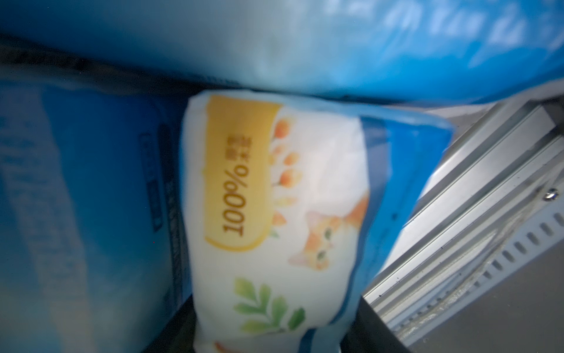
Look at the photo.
Input: Range to the point at (x=454, y=299)? Answer in centimetres.
Output: Looks like 18.4 cm.
Input: Range to the point at (x=416, y=293)? Answer in centimetres.
Output: Looks like 18.3 cm.
Input: Range to the point at (x=505, y=334)? Answer in centimetres.
Output: Looks like 20.4 cm.
Input: Range to the point at (x=490, y=339)? Answer in centimetres.
Output: Looks like 20.6 cm.
Input: Range to the point at (x=472, y=338)? Answer in centimetres.
Output: Looks like 20.4 cm.
Input: Range to the point at (x=461, y=240)? Answer in centimetres.
Output: Looks like 16.4 cm.
